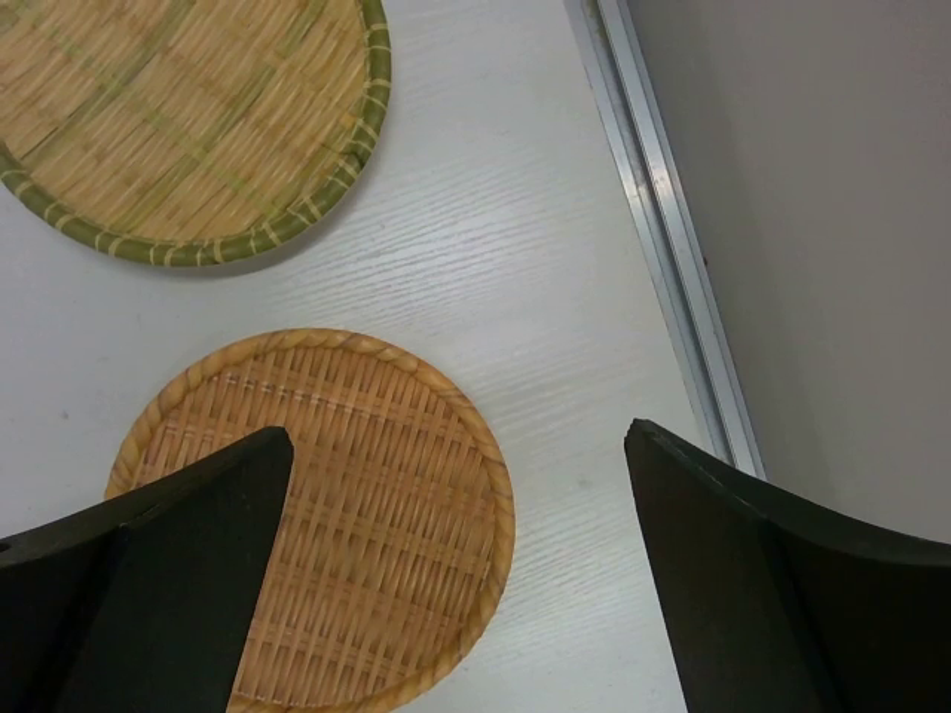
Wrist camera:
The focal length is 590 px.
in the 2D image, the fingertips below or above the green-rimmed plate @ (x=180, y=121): below
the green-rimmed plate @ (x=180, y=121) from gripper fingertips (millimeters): 206
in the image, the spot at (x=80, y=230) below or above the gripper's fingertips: above
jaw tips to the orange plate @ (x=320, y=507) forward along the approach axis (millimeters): 40
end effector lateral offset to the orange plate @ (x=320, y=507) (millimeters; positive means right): -67
